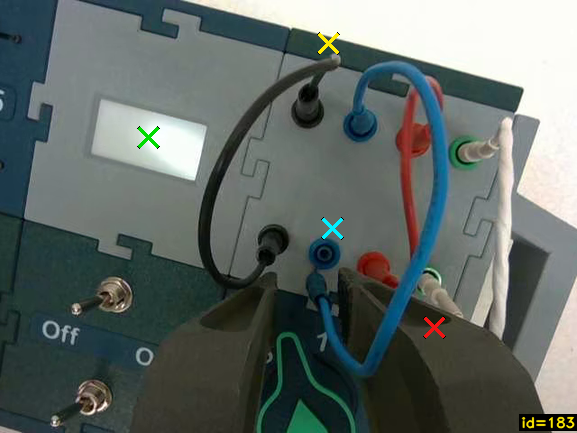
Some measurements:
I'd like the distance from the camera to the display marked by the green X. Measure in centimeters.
about 16.6 cm
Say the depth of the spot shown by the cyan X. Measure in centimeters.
about 16.7 cm
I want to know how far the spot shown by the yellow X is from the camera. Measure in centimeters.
about 15.7 cm
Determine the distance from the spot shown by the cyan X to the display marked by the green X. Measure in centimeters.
about 8.9 cm
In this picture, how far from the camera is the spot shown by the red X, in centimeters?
about 8.7 cm
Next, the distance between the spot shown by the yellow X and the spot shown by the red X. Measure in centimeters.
about 12.0 cm
